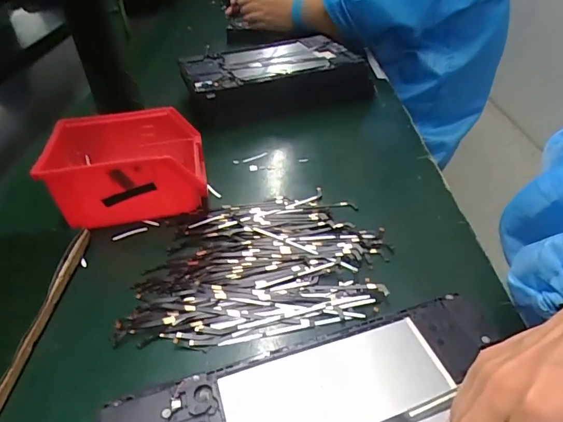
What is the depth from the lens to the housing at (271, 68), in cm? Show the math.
Edges: (184, 83), (358, 55)
Physical size parallel to the image plane ≈ 24.8 cm
Size in pixels = √((358 - 184)² + (83 - 55)²) = 176 px
Focal length ≈ 410 px
Distance from the camera = focal length · physical size / size in pixels = 410 · 24.8 / 176 = 57.8 cm
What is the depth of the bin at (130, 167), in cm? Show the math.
Edges: (30, 176), (203, 151)
Physical size parallel to the image plane ≈ 17.2 cm
Size in pixels = √((203 - 30)² + (176 - 151)²) = 175 px
Distance from the camera = focal length · physical size / size in pixels = 410 · 17.2 / 175 = 40.3 cm
